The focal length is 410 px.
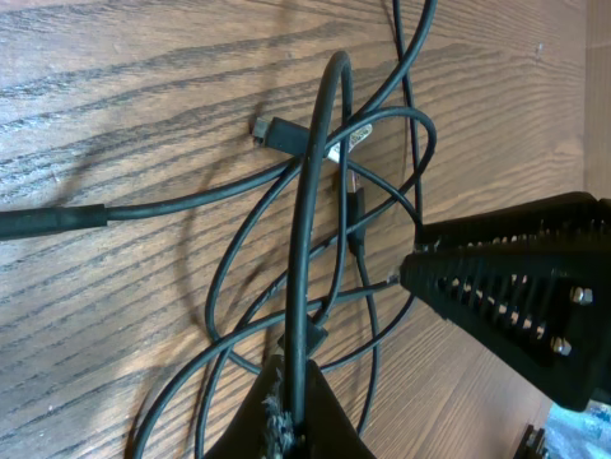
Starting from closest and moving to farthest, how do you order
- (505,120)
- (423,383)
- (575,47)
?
(423,383) → (505,120) → (575,47)

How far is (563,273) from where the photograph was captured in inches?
5.64

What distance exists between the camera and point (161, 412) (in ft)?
0.48

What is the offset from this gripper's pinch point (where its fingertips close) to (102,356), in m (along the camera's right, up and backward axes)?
(-0.063, -0.007, -0.036)

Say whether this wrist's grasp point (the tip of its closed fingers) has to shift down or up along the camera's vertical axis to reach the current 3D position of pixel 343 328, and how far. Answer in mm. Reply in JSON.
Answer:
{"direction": "down", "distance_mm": 21}

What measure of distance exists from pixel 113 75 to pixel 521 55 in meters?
0.46

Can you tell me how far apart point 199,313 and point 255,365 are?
39mm

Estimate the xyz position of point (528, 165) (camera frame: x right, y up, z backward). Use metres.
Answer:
(0.268, 0.077, -0.500)

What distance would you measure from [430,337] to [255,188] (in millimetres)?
210

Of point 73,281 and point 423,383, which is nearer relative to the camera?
point 73,281

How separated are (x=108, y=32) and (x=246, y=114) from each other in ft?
0.19

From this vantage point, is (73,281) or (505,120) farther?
(505,120)

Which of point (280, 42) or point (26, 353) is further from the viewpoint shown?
point (280, 42)

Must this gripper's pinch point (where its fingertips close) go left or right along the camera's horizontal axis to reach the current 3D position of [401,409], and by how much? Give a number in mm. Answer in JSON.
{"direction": "right", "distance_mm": 70}

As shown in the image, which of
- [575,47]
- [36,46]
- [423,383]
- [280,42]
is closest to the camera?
[36,46]

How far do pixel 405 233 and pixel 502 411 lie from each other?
324 millimetres

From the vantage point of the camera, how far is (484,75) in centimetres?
37.5

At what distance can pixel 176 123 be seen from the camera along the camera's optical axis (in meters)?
0.15

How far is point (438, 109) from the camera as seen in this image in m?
0.31

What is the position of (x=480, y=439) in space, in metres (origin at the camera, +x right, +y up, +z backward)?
(0.178, -0.213, -0.421)

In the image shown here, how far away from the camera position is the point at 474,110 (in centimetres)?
35.9

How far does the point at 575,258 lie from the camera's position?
5.52 inches

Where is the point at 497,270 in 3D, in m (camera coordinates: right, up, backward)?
(0.072, -0.015, -0.156)

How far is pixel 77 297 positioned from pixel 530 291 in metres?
0.16

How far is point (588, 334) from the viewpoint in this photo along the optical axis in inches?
5.59

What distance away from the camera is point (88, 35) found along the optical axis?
123 mm

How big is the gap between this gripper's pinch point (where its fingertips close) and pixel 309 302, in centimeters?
11.2
